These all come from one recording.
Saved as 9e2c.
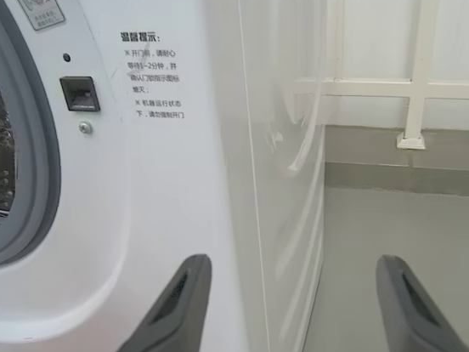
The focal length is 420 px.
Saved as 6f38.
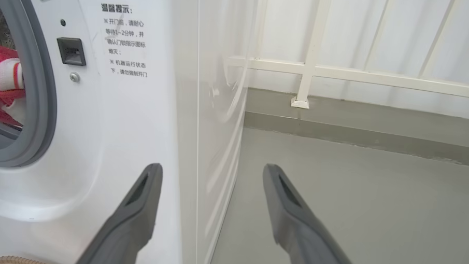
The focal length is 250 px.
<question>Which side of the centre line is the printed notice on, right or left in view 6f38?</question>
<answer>Left.</answer>
